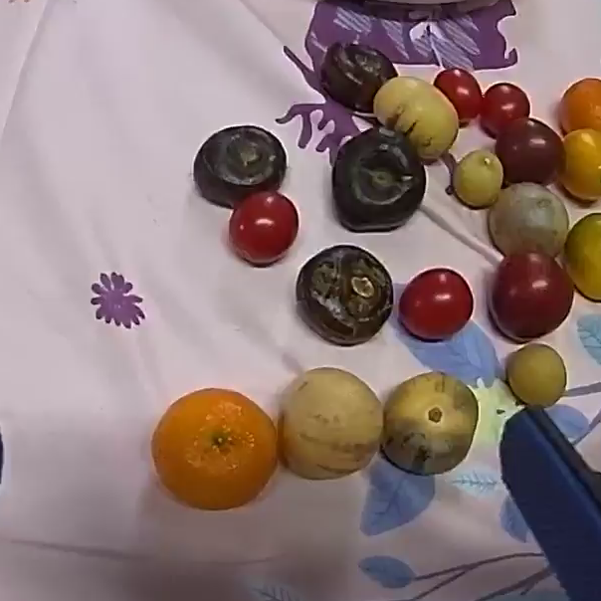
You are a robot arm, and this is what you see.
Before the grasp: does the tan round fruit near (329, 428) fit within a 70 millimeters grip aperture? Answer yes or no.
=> yes
